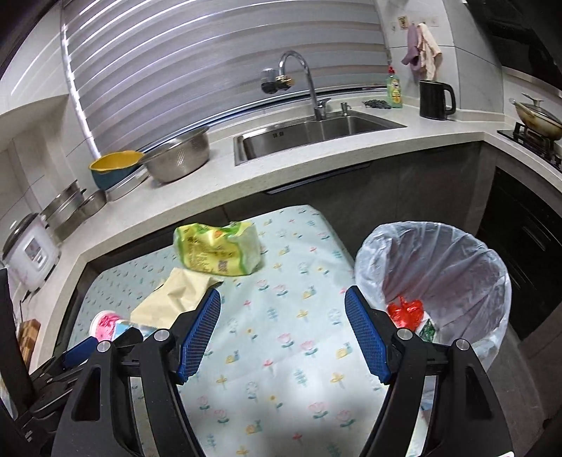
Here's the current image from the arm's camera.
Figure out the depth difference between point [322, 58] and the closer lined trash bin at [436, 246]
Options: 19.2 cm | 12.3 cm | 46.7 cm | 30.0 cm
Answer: 46.7 cm
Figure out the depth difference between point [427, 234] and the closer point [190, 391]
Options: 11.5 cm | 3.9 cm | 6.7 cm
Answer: 11.5 cm
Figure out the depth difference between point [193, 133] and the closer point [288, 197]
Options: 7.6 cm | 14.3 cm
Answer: 14.3 cm
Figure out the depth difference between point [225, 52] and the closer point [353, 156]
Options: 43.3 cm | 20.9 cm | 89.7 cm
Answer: 20.9 cm
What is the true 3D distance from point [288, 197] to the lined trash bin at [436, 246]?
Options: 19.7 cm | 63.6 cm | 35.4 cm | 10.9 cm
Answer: 35.4 cm
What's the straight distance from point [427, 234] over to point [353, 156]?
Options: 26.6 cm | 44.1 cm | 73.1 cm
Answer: 26.6 cm
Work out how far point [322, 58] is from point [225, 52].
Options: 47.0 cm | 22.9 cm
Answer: 47.0 cm
